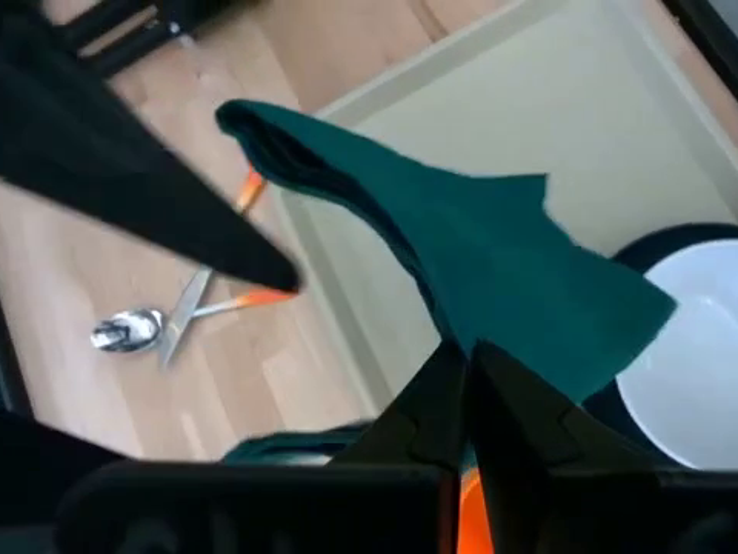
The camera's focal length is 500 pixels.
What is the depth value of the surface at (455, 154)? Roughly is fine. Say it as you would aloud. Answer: Forty-five centimetres
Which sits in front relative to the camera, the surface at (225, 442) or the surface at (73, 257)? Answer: The surface at (225, 442)
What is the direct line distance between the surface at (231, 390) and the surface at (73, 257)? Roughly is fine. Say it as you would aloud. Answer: Twenty-three centimetres
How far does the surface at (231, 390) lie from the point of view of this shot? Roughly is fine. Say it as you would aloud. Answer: Forty-seven centimetres
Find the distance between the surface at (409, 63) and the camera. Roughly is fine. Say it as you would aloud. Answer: Forty-six centimetres
